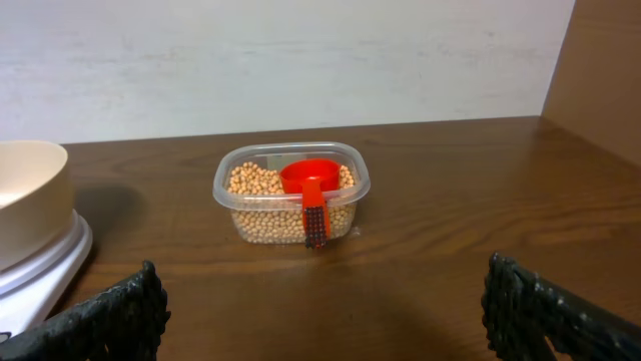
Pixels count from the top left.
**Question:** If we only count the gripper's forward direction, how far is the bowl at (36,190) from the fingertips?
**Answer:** 16.0 cm.

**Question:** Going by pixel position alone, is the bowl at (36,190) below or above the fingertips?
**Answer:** Above.

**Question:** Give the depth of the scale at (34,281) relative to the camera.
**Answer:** 28.0 cm.

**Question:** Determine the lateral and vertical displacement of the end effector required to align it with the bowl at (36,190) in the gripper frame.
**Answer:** Left by 22.8 cm, then down by 4.5 cm.

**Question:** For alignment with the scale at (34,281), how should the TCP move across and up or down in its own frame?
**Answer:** Left by 24.6 cm, then down by 12.6 cm.

